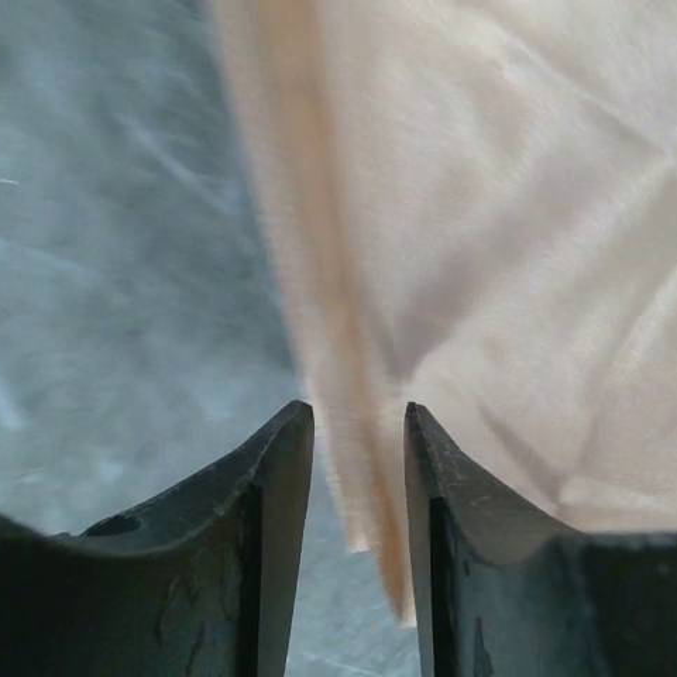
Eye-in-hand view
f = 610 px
the peach-orange shiny cloth napkin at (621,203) forward distance from tips along the tool axis (cm): 3.9
L/R offset from the fingertips to the peach-orange shiny cloth napkin (cm): right by 6.4
